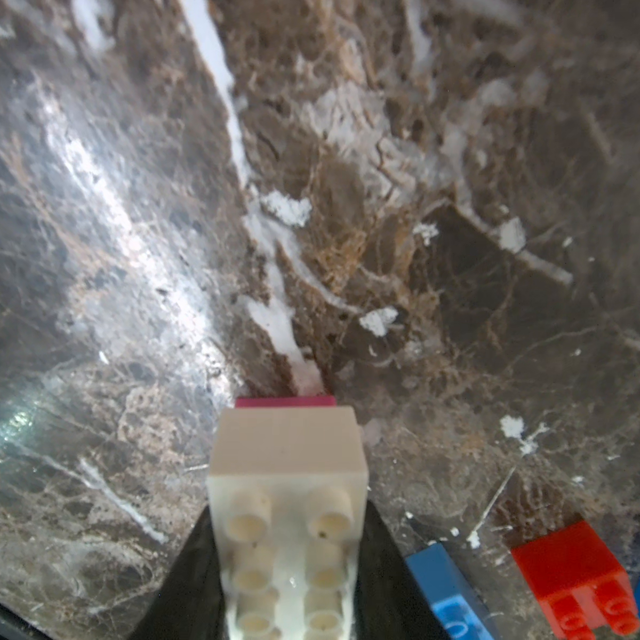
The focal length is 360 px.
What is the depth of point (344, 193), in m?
0.088
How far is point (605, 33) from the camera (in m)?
0.077
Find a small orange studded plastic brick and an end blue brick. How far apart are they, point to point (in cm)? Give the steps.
Small orange studded plastic brick: pixel (576, 578), depth ≈ 13.4 cm
End blue brick: pixel (452, 598), depth ≈ 13.2 cm
Gap in the image plane ≈ 4.8 cm
Depth gap = 13.4 - 13.2 = 0.2 cm
Straight-line distance = √(gap in the image plane² + depth gap²) = √(4.8² + 0.2²) = 4.8 cm
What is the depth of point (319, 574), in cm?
7.8
